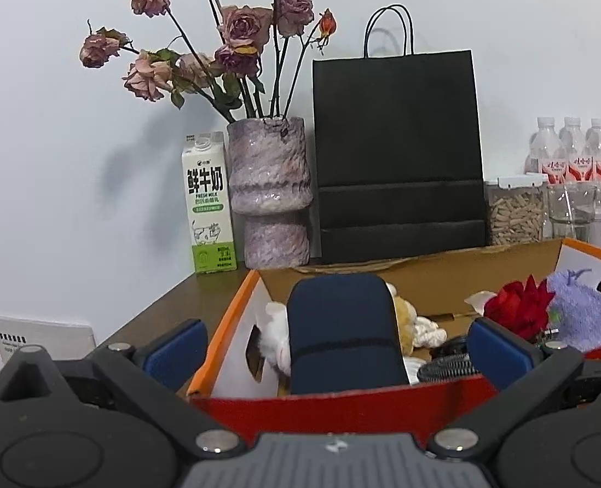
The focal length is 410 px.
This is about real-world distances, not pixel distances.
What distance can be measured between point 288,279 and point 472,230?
342mm

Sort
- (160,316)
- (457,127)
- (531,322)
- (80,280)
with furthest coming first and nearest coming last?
(80,280) → (457,127) → (160,316) → (531,322)

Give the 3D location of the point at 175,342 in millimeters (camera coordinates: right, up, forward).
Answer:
(-40, -31, 123)

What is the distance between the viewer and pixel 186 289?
59.4 centimetres

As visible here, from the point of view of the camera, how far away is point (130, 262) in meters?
0.822

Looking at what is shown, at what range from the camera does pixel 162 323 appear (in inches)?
18.35

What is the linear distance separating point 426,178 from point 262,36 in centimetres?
31.8

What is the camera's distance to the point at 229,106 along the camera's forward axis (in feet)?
1.980

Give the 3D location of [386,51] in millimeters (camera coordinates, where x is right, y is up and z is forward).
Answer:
(148, 341, 659)

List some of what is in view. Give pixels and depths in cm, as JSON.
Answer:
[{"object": "red-and-orange cardboard box", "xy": [342, 407], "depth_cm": 16.5}]

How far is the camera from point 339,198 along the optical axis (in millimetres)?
616

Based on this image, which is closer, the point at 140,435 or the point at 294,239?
the point at 140,435

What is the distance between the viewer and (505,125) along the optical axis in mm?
652

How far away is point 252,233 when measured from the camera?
2.165 ft

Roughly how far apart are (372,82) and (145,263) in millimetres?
572

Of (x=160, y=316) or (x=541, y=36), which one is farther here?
(x=541, y=36)

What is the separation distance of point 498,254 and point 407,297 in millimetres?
104

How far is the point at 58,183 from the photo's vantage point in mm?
817
